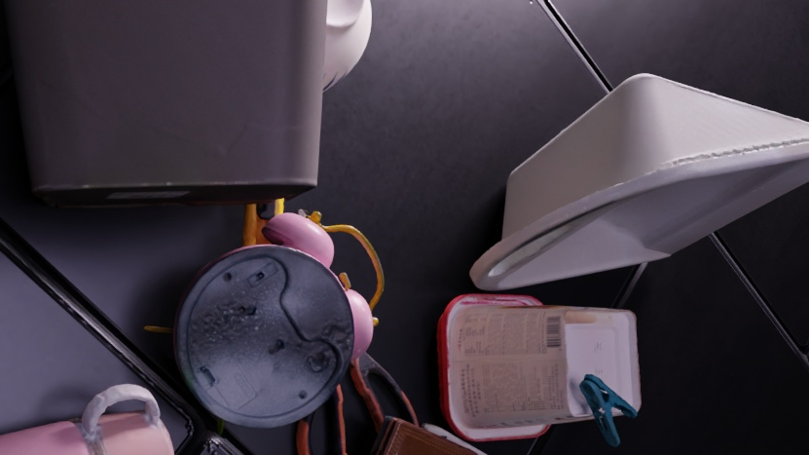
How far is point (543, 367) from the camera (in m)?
0.624
